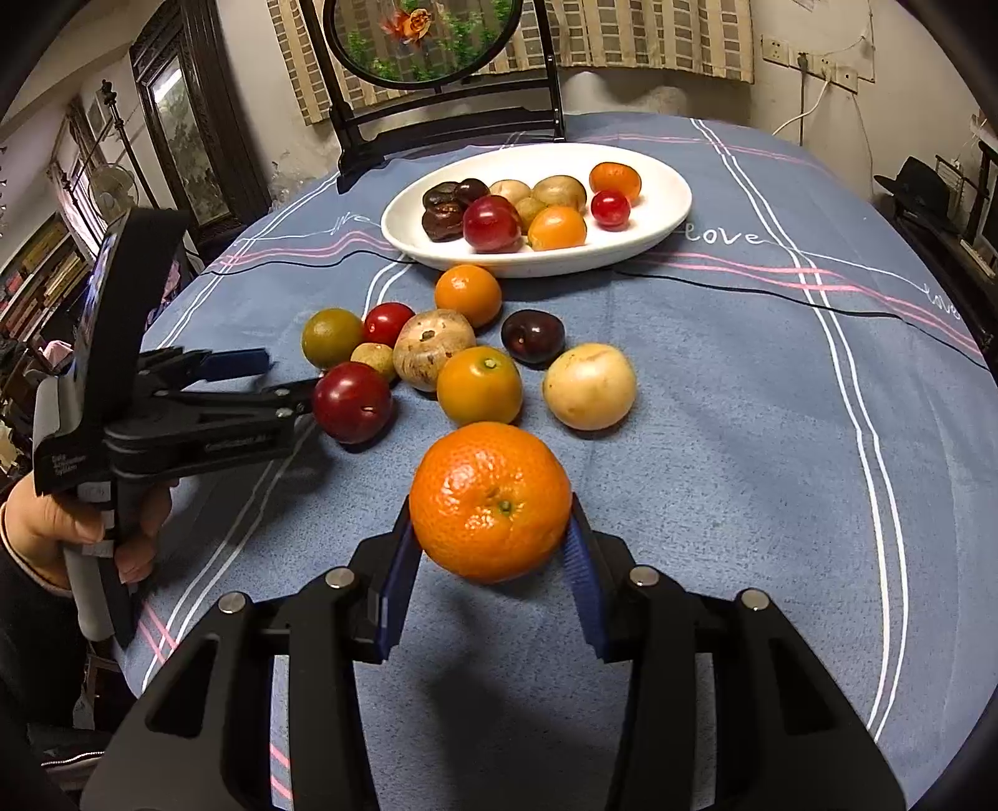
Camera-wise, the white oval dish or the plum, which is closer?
the plum

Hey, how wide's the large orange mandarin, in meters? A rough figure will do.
0.04 metres

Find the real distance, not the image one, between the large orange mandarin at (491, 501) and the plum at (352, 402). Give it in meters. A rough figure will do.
0.10 metres

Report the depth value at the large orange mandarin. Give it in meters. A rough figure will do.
0.09 metres

